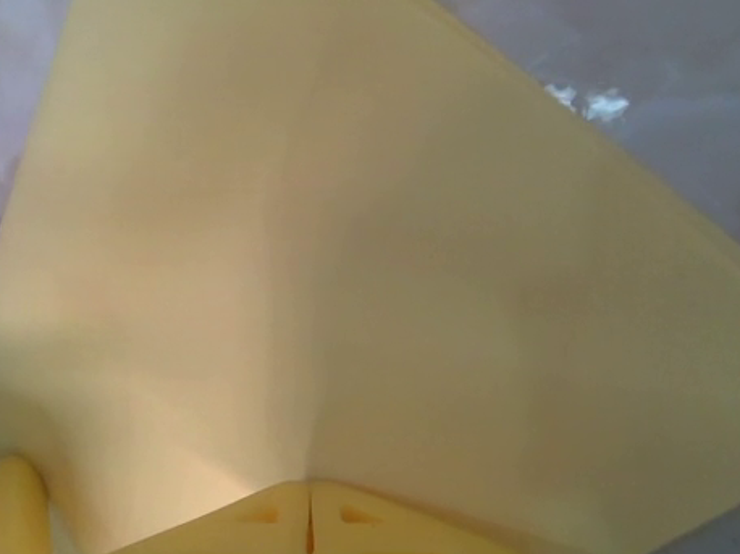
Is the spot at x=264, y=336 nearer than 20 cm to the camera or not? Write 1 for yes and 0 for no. 1
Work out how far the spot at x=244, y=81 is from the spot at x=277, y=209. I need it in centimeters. 1.5
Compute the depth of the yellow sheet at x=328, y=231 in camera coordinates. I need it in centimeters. 7.5
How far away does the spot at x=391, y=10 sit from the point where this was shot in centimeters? 6.5
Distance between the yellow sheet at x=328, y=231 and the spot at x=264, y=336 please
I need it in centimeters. 1.8
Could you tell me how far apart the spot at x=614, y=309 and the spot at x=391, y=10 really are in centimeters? 3.7
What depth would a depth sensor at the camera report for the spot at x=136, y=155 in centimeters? 8.4
